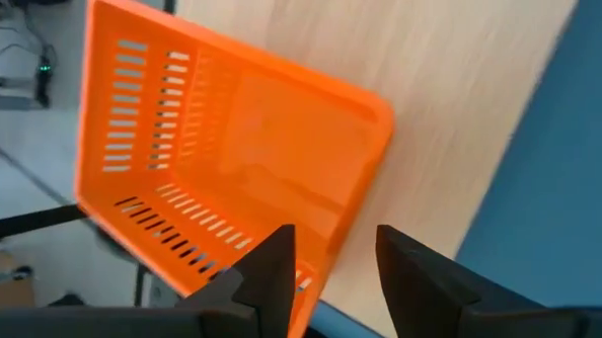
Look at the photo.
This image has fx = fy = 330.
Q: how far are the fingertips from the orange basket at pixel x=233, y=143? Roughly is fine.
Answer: Roughly 11 centimeters.
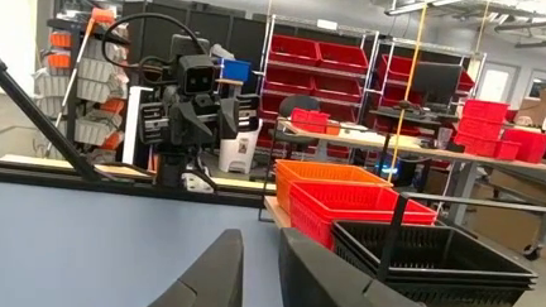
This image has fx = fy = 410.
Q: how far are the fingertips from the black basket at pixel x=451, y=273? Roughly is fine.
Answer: Roughly 30 centimeters.
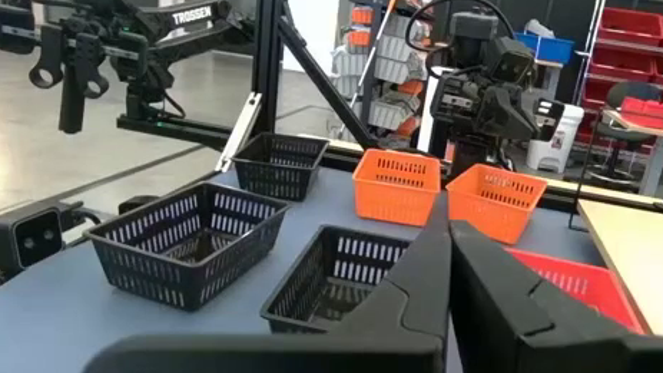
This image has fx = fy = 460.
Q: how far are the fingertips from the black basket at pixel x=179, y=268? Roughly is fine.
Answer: Roughly 32 centimeters.
